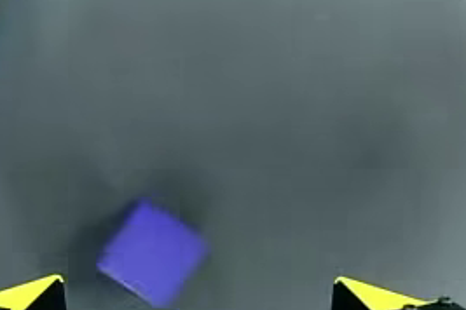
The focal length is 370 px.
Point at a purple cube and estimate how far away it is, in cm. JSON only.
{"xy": [149, 255], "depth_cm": 13.4}
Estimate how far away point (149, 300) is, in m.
0.133
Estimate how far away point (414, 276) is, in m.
0.171
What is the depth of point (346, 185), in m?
0.171
